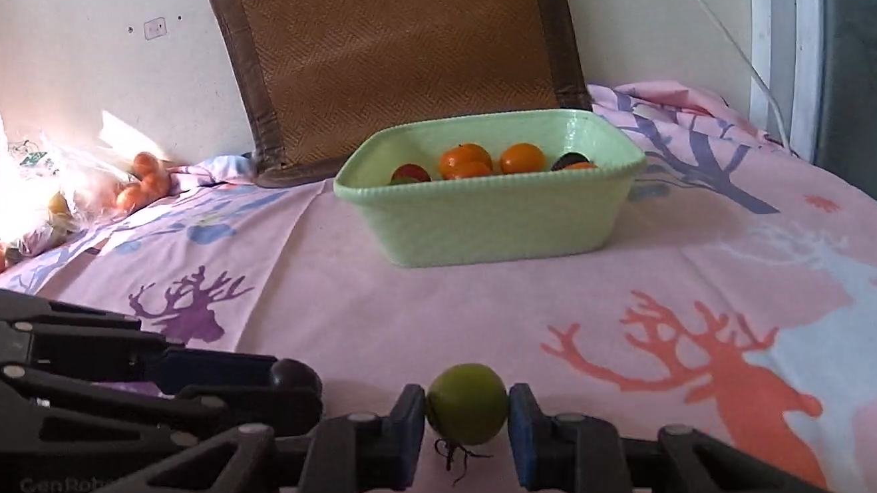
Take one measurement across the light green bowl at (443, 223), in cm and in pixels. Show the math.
Actual size ~ 14.7 cm
Opposite edges: (346, 200), (636, 175)
Apparent size = sqrt((636 - 346)**2 + (200 - 175)**2) = 291 px
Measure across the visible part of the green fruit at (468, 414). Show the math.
Actual size ~ 2.3 cm
Opposite edges: (468, 364), (468, 446)
Apparent size = 446 - 364 = 82 px
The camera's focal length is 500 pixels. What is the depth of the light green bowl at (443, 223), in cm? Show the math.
Depth = focal length * actual size / apparent size = 500 * 14.7 / 291 = 25.3 cm
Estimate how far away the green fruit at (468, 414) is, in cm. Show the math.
Depth = focal length * actual size / apparent size = 500 * 2.3 / 82 = 14.0 cm
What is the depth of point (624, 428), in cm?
16.6
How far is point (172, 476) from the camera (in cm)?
6.7
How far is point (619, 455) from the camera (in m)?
0.08
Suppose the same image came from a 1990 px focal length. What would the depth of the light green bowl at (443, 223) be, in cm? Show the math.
Depth = focal length * actual size / apparent size = 1990 * 14.7 / 291 = 100.5 cm
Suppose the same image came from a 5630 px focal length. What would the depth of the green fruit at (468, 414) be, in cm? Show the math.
Depth = focal length * actual size / apparent size = 5630 * 2.3 / 82 = 157.9 cm
